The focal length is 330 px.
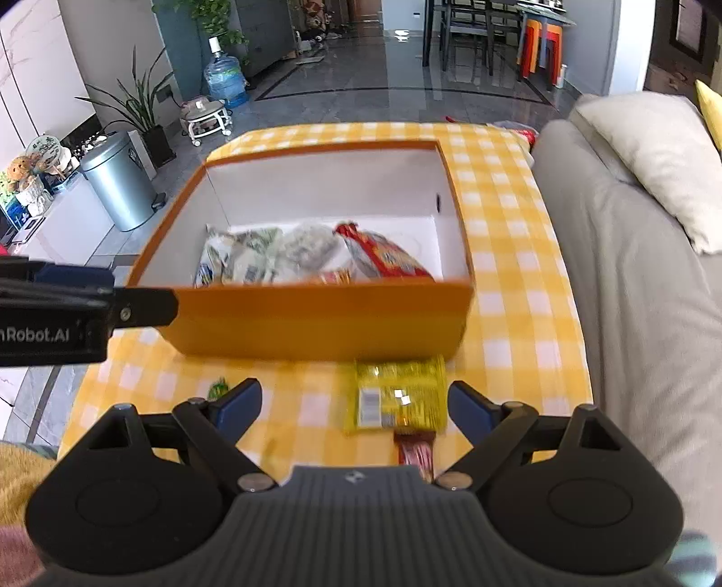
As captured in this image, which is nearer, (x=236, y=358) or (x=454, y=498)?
(x=454, y=498)

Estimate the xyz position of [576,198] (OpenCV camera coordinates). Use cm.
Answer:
(45.0, -21.6, 55.8)

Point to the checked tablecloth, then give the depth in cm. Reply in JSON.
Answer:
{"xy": [506, 217], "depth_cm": 42.1}

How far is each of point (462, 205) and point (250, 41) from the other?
2711 millimetres

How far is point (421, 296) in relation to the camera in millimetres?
229

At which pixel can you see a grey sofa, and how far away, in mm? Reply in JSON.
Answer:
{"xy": [632, 280], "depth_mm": 394}

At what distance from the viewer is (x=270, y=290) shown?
0.232 m

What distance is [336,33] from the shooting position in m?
3.761

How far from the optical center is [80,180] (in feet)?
3.413

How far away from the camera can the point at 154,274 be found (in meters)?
0.295

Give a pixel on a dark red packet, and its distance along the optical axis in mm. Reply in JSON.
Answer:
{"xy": [418, 454], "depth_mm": 247}

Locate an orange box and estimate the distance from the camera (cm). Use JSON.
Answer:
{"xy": [316, 321], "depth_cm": 26.0}

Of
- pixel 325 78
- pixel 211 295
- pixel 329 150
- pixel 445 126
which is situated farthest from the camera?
pixel 325 78

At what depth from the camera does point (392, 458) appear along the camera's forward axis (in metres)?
0.259

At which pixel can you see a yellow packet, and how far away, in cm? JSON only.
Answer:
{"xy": [397, 395], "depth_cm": 27.8}

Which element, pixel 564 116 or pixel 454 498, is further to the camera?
pixel 564 116

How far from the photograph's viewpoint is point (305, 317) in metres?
0.256

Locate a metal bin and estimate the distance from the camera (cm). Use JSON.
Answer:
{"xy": [120, 181], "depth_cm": 106.5}

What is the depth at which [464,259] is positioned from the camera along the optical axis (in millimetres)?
243

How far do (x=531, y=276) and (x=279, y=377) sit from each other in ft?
0.975

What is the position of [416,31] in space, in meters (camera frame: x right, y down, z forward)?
(0.782, -3.517, 3.266)

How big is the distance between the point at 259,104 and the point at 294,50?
161.5 centimetres

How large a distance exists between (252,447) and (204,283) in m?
0.182
